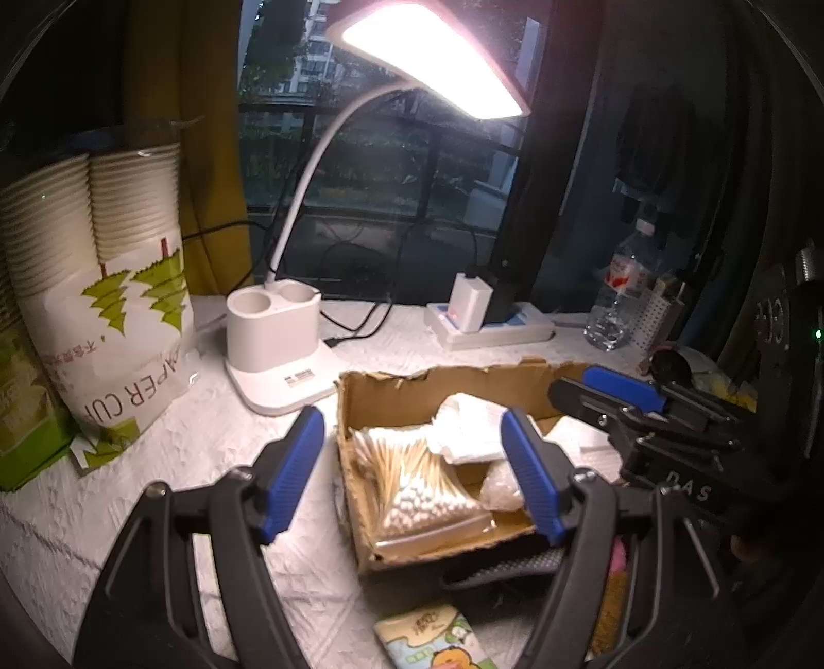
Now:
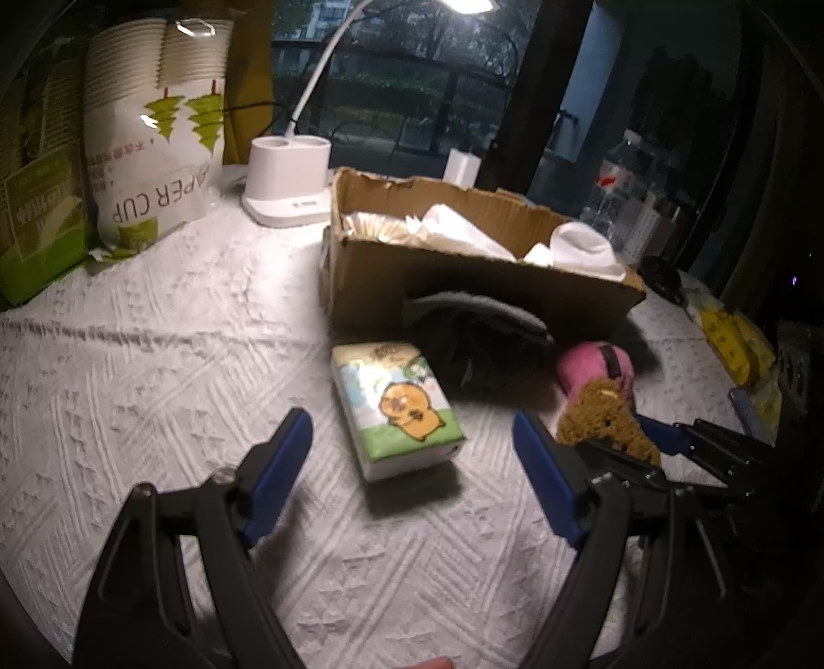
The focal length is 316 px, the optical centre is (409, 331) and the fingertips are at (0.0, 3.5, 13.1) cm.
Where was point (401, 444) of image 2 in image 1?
out of view
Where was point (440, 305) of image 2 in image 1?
[478, 585]
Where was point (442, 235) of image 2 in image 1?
[467, 457]
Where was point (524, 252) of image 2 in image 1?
[548, 424]
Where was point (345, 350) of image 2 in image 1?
[389, 627]
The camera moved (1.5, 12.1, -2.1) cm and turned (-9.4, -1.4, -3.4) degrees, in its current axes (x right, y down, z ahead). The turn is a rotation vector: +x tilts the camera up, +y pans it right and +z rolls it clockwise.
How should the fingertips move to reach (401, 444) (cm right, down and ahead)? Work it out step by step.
Same point in image 1: out of view, so can't triangulate
Depth ≈ 12.0 cm
Right of the camera ≈ -0.3 cm
Down from the camera ≈ 4.5 cm
Offset = (right, down, depth) - fingertips = (-0.3, 4.5, 12.0) - (0.0, 3.5, 13.1) = (-0.3, 1.0, -1.1) cm
If I closed now, would that point be between the fingertips? yes
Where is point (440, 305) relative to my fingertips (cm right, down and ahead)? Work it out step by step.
Same point in image 1: (478, 585)
Lens distortion: too large to triangulate
Depth ≈ 15.8 cm
Right of the camera = (x - centre x) × depth / focal length = (440 - 409) × 15.8 / 316 = 1.6 cm
Down from the camera = (y - centre y) × depth / focal length = (305 - 331) × 15.8 / 316 = -1.3 cm
Offset = (right, down, depth) - fingertips = (1.6, -1.3, 15.8) - (0.0, 3.5, 13.1) = (1.6, -4.8, 2.7) cm
If I closed now, would that point be between the fingertips? no
